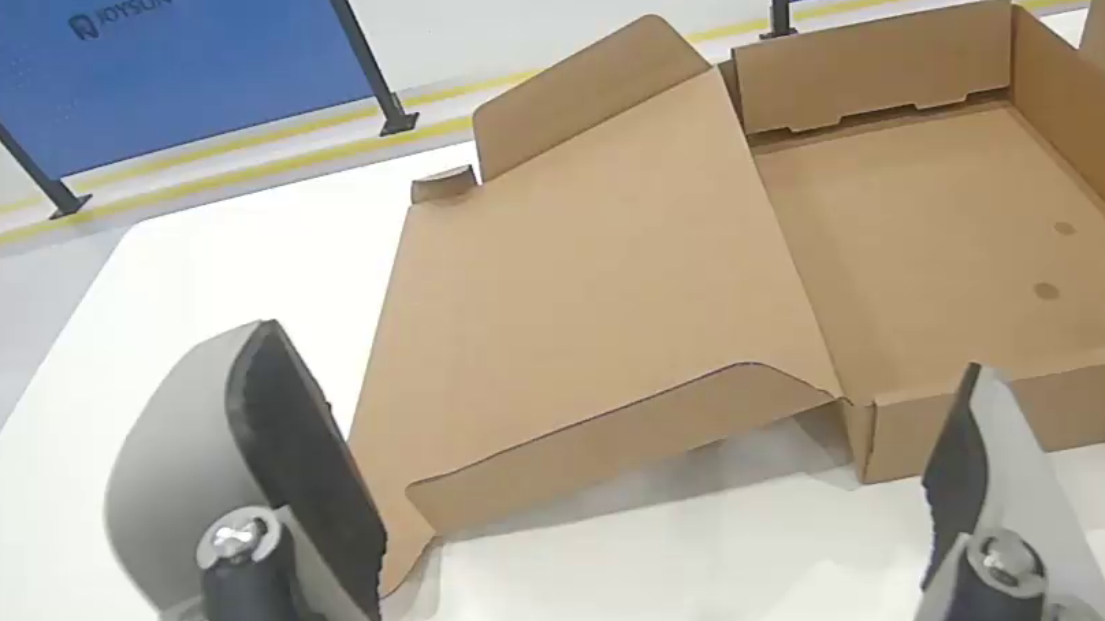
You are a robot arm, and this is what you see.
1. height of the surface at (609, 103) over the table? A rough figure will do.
Relative to the table, the height of the surface at (609, 103) is 5 cm.
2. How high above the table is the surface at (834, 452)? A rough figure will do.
The surface at (834, 452) is 0 cm above the table.
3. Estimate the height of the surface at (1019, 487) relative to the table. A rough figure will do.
Relative to the table, the height of the surface at (1019, 487) is 20 cm.
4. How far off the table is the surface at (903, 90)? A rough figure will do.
Measured up from the table, the surface at (903, 90) is at 2 cm.
